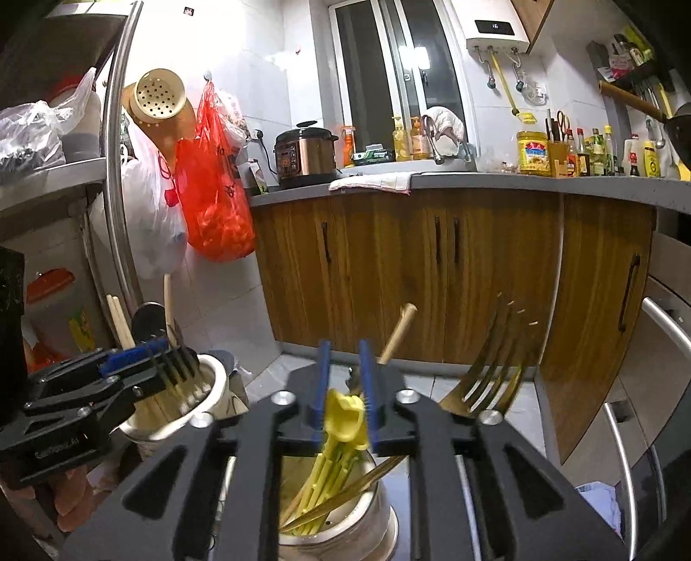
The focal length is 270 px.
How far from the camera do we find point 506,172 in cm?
94.1

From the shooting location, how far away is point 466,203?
29.05 inches

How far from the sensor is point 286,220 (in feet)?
3.329

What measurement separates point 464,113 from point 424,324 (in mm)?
1224

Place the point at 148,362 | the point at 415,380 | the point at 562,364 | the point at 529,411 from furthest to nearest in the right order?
the point at 415,380 → the point at 529,411 → the point at 562,364 → the point at 148,362

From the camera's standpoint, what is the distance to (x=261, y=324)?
1197 mm

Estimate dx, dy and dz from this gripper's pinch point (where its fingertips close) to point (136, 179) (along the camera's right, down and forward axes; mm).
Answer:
(-434, -255, 273)

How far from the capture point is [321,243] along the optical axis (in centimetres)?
99.2

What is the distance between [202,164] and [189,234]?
0.219m

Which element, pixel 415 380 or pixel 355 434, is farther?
pixel 415 380

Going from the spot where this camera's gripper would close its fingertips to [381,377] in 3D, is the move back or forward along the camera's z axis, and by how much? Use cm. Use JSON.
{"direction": "back", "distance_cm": 3.0}

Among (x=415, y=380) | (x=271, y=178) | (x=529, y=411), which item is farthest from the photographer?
(x=271, y=178)

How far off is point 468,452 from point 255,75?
150.4 centimetres

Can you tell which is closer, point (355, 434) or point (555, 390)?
point (355, 434)

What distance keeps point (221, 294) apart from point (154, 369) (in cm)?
94.3

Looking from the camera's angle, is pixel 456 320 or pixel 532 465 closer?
pixel 532 465

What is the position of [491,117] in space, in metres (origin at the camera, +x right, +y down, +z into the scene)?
(0.755, -0.841, 0.991)

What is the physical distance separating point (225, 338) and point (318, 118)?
3.882ft

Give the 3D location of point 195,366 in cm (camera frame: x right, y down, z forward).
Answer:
(-7.5, 4.2, 11.6)

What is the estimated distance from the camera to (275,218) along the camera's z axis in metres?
1.032

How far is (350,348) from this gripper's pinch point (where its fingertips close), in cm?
102.1

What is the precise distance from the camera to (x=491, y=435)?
0.061m

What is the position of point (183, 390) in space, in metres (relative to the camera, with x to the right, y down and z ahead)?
(-0.081, 0.055, 0.111)

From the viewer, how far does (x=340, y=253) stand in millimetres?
976

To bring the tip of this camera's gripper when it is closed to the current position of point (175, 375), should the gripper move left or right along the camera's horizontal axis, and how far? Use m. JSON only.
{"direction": "left", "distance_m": 0.086}

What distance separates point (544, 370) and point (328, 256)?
932mm

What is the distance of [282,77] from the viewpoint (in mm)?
1169
